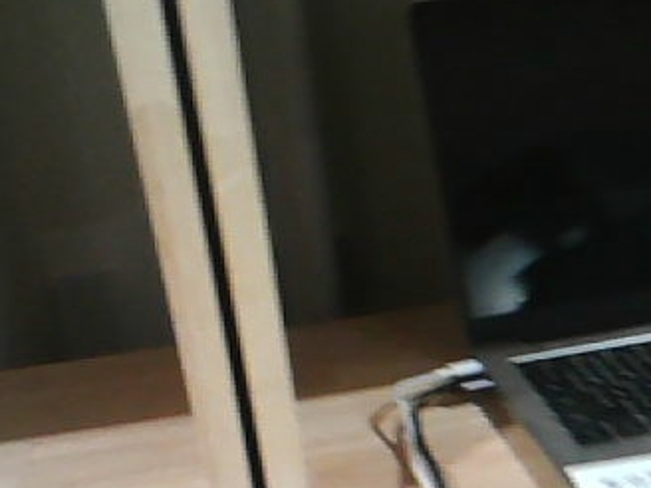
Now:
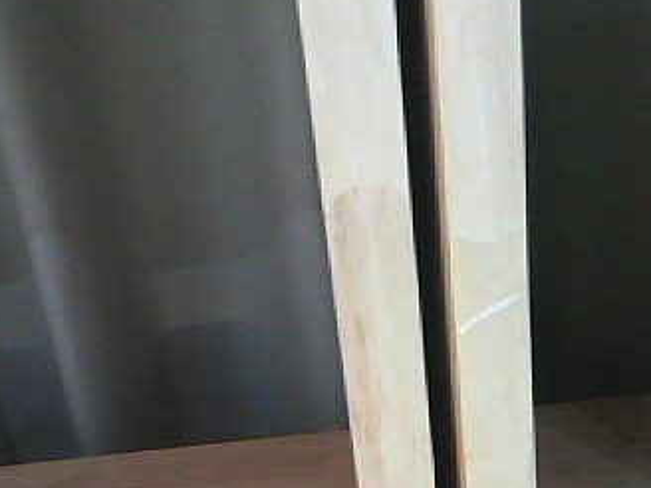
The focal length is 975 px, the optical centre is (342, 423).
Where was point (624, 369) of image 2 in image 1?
[420, 295]
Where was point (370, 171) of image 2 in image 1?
[156, 95]
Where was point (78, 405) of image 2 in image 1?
out of view
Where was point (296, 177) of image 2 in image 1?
hidden
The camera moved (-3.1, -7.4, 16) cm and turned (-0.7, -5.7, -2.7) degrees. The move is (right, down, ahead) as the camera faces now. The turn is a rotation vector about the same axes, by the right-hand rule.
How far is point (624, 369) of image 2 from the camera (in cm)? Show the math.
Same point in image 1: (420, 295)
Lens distortion: small
With the camera's turn undone = (420, 295) rotated by (0.7, 5.7, 2.7) degrees = (525, 287)
Parallax in x = 525 - 624 = -99 px
Pixels from centre = 525 - 342 = 183 px
Depth = (focal length · move right - pixels from centre · move ahead) / parallax = (975 · (-3.1) - 183 · 16) / (-99) = (-3022.5 - 2928) / (-99) = -5950.5 / (-99) = 60.1 cm
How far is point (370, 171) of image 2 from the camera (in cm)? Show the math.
Same point in image 1: (156, 95)
Lens distortion: small
With the camera's turn undone = (156, 95) rotated by (0.7, 5.7, 2.7) degrees = (270, 80)
Parallax in x = 270 - 370 = -100 px
Pixels from centre = 270 - 342 = -72 px
Depth = (focal length · move right - pixels from centre · move ahead) / parallax = (975 · (-3.1) - (-72) · 16) / (-100) = (-3022.5 - (-1152)) / (-100) = -1870.5 / (-100) = 18.7 cm
